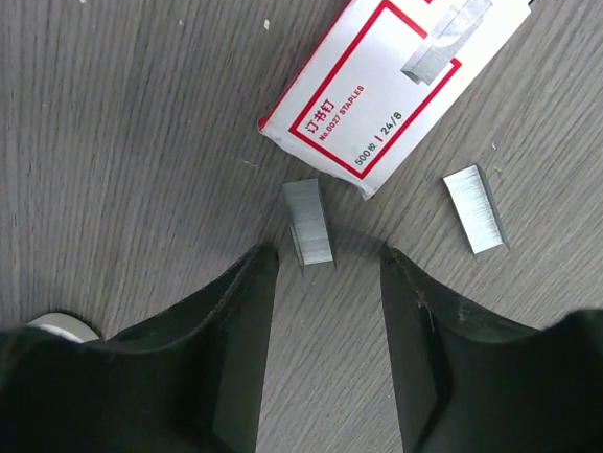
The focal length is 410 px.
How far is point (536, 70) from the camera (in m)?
0.121
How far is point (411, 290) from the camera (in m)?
0.099
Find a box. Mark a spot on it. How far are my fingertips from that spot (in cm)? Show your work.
Where the fingertips would meet: at (326, 254), depth ~ 14.9 cm
Box: at (431, 14), depth ~ 10.2 cm
Ahead = object depth - fingertip depth = 10.2 - 14.9 = -4.7 cm
Right of the fingertips ~ 2.7 cm
Down from the fingertips ~ -6.6 cm
Distance = sqrt(ahead**2 + right**2 + down**2) = sqrt((-4.7)**2 + 2.7**2 + (-6.6)**2) = 8.5 cm
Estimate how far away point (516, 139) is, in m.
0.132
